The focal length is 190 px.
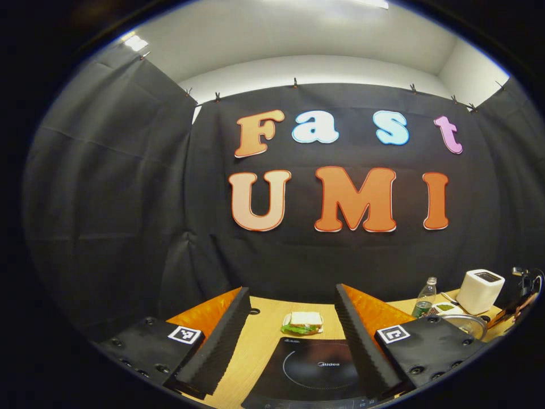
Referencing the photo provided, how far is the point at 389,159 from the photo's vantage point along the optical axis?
65.3cm

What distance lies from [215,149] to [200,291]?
91.0 cm

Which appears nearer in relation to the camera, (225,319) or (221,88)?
(225,319)

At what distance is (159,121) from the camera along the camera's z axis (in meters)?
0.734

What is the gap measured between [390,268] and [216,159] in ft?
3.522

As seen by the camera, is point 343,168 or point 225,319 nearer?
point 225,319

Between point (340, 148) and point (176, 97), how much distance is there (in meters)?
1.058

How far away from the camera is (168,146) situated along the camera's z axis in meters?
0.824

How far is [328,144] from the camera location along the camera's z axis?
0.758 meters

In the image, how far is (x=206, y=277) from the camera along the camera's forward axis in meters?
0.847

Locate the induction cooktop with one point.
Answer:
(311, 372)

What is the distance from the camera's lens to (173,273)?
27.96 inches

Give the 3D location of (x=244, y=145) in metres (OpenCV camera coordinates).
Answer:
(-0.155, -0.360, 0.920)

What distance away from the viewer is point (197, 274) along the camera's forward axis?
85.6cm

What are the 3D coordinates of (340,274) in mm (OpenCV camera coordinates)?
(279, 332, 664)

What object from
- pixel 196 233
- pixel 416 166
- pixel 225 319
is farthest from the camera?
pixel 196 233

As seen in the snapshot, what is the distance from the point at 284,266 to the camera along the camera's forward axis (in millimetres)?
741

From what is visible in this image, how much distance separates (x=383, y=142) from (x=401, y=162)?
13.4 cm

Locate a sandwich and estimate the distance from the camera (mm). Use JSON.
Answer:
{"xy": [301, 322], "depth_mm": 463}
